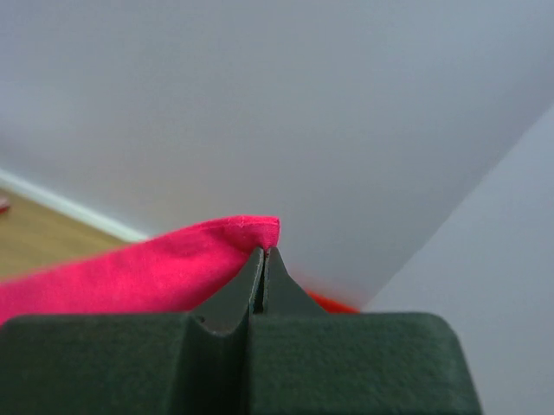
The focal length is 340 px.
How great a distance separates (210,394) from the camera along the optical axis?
0.166 feet

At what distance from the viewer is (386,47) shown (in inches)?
21.04

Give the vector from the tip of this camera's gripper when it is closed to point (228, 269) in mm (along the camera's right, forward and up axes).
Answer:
(-18, 10, -8)

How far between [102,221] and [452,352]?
91.9 centimetres

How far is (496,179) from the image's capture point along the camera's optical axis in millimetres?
591

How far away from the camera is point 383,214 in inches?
27.53

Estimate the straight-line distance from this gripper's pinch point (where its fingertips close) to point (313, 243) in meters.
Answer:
0.625

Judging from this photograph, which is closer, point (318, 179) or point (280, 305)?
point (280, 305)

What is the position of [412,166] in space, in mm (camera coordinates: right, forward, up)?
(249, 634, 80)

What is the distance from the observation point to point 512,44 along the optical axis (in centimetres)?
50.5

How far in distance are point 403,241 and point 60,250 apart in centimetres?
76.3

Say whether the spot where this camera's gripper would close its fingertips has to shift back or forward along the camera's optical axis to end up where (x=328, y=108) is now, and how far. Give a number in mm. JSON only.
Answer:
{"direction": "forward", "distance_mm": 452}

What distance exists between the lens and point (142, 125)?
2.219 ft

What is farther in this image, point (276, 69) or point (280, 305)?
point (276, 69)

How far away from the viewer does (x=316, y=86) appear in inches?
23.02

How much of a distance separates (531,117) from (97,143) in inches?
32.24

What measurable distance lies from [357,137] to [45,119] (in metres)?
0.643

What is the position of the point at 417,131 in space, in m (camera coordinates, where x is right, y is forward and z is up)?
(0.244, 0.598, 0.137)

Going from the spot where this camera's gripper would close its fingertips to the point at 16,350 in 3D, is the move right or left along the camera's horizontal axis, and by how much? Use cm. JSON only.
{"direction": "left", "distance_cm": 1.9}

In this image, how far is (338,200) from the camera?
69.7cm

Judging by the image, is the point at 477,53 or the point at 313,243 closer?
the point at 477,53

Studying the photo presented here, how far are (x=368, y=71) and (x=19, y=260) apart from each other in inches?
30.87

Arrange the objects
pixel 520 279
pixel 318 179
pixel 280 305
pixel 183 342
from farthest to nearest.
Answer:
pixel 318 179 > pixel 520 279 > pixel 280 305 > pixel 183 342

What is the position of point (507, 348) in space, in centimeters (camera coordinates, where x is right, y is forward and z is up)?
(32.7, 48.1, -20.0)

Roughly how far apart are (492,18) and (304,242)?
0.517 m

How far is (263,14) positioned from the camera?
21.11 inches

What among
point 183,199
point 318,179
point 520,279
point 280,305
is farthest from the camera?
point 183,199
